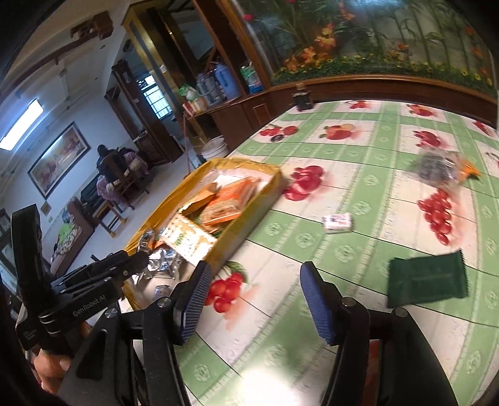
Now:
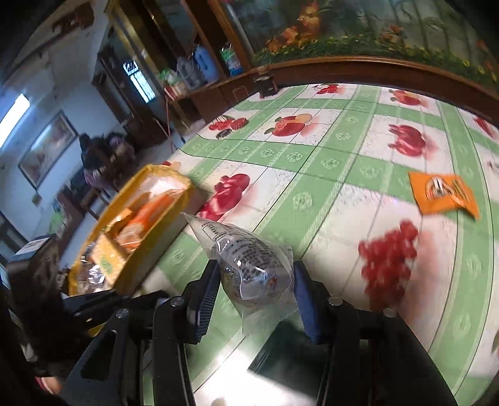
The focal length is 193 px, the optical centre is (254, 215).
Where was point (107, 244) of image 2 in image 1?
[185, 222]
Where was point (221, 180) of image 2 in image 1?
[295, 170]
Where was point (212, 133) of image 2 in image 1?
[265, 138]
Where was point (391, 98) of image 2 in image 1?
[410, 111]
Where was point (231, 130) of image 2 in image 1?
[284, 136]
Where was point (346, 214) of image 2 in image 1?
[403, 186]
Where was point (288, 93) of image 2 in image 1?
[325, 107]
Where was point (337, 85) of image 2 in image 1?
[365, 101]
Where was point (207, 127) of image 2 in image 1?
[258, 133]
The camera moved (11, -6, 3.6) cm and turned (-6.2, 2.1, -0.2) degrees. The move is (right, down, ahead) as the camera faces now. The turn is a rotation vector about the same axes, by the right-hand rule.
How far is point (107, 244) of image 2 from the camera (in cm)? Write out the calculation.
Same point in image 1: (185, 222)
Lens distortion: too large to triangulate
Depth ~ 21.7 cm
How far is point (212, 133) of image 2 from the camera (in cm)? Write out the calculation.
Same point in image 1: (265, 138)
Lens distortion: too large to triangulate
Depth ~ 42.0 cm
